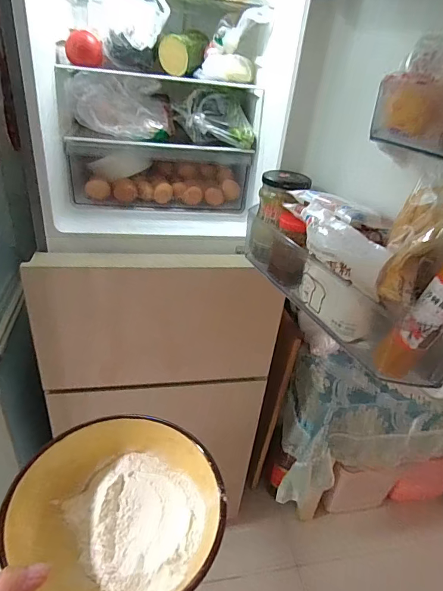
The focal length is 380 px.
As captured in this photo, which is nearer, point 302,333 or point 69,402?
point 69,402

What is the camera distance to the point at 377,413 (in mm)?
1029

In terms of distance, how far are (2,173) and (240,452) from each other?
3.274 feet

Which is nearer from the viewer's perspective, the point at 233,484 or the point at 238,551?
the point at 233,484

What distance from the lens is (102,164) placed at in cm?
95.0

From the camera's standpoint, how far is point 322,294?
1.746 feet

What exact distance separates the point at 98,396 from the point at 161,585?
29.12 inches

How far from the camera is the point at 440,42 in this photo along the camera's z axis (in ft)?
1.32

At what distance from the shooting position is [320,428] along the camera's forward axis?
986 mm

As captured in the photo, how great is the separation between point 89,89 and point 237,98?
341mm

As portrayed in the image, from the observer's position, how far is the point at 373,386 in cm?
101.6

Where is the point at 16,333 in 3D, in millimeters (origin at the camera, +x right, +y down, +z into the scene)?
(-531, 98, 995)

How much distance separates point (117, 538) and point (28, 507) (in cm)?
8.2

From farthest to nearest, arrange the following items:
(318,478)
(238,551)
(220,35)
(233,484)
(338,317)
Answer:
(238,551) → (233,484) → (318,478) → (220,35) → (338,317)

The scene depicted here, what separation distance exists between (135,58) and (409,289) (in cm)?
75.4

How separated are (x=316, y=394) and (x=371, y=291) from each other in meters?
0.62

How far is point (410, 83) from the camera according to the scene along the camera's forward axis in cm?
40.0

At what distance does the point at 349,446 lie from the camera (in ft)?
3.54

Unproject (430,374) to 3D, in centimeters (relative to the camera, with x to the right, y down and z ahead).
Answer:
(25.9, 9.8, 47.6)

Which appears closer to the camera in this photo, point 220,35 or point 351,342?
point 351,342

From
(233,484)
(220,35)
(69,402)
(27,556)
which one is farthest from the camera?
(233,484)

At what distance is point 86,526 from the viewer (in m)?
0.35

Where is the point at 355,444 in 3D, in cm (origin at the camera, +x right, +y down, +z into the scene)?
(37.5, 41.7, 107.4)
